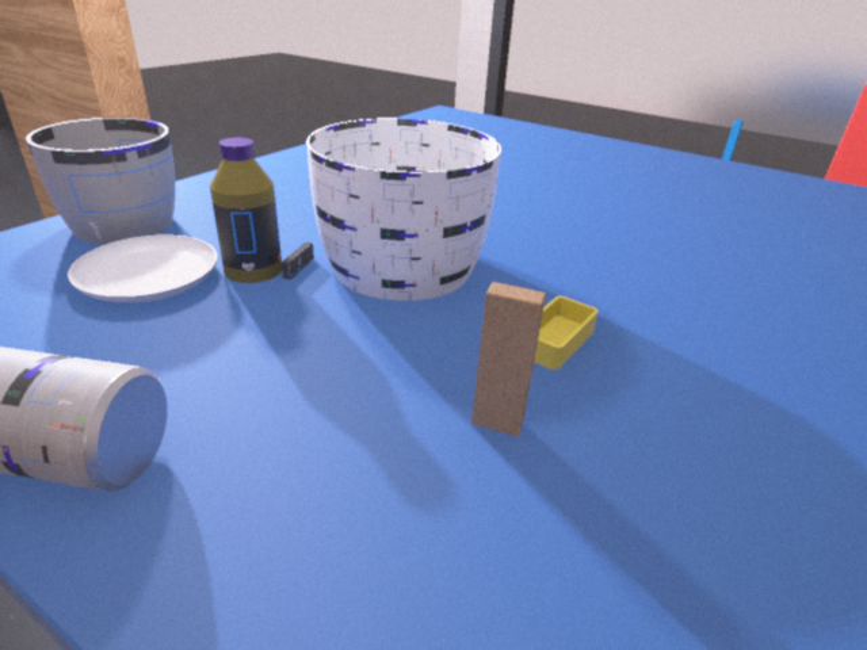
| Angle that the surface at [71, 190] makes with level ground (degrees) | 85 |
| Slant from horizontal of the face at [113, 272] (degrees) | 0 |
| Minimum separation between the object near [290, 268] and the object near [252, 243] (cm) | 0.8 |
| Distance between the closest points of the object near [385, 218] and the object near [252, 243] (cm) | 3.5 |
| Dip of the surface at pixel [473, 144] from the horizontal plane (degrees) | 90 |
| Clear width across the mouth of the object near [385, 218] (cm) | 18.2 |
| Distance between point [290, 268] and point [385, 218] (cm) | 13.6 |
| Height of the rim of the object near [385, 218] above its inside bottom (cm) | 12.8 |
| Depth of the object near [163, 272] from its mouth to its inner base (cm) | 1.3 |
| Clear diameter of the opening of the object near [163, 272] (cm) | 13.1 |
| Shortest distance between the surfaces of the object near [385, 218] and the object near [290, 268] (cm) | 1.6 |
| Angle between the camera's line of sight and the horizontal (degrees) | 33 |
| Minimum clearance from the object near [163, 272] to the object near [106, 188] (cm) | 2.2 |
